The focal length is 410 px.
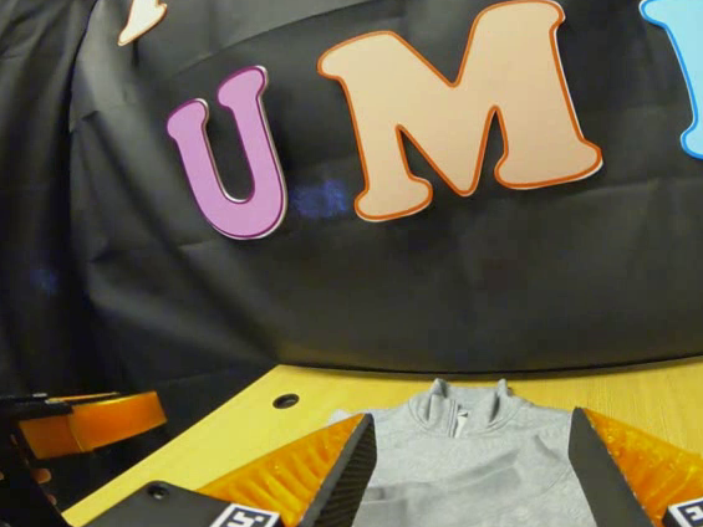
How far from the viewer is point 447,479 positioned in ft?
1.249

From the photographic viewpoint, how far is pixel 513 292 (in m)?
0.551

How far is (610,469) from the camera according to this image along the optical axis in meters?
0.085

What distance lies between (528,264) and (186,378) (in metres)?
0.782

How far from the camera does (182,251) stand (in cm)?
76.0

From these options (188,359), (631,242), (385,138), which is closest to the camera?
(631,242)

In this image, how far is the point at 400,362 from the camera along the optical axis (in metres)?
0.676

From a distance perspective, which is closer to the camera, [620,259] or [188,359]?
[620,259]

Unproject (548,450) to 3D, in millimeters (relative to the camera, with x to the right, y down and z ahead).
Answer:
(204, 246, 366)

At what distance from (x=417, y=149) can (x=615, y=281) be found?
0.364 m

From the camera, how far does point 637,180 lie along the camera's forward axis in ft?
1.408

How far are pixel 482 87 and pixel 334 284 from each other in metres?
0.424

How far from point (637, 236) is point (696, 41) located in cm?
36.6

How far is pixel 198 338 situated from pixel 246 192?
374 millimetres

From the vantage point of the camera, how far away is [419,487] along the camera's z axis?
0.379 metres

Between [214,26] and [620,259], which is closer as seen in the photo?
[620,259]

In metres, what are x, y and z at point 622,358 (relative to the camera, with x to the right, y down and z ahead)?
(0.398, 0.173, 0.488)

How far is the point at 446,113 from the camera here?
1.727 feet

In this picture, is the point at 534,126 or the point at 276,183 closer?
the point at 534,126

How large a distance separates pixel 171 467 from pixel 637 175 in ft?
2.936

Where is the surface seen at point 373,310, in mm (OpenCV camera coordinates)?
(36, 88, 667)

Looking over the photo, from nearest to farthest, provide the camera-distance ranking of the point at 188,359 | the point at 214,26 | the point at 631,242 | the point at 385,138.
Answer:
the point at 631,242 < the point at 385,138 < the point at 214,26 < the point at 188,359

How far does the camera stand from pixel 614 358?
495 millimetres
